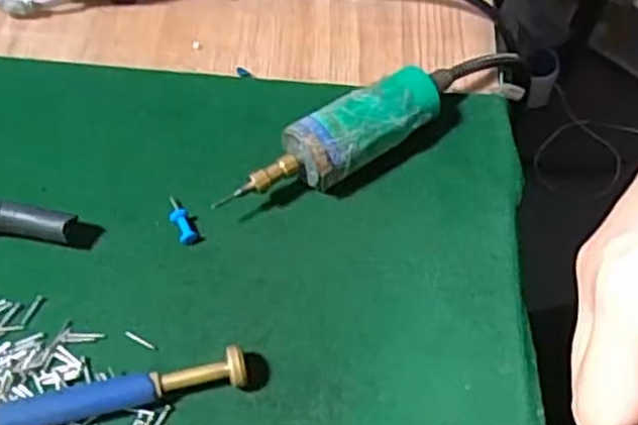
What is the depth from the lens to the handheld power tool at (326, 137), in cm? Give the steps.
Edges: (214, 208), (428, 73)
True span across the view: about 10.4 cm
Span in the image = sqrt((428 - 214)^2 + (208 - 73)^2) = 253 px
Focal length: about 740 px
Depth = focal length * true span / span in the image = 740 * 10.4 / 253 = 30.4 cm
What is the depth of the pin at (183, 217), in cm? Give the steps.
Edges: (169, 196), (193, 244)
True span across the view: about 2.1 cm
Span in the image = sqrt((193 - 169)^2 + (244 - 196)^2) = 54 px
Depth = focal length * true span / span in the image = 740 * 2.1 / 54 = 28.8 cm
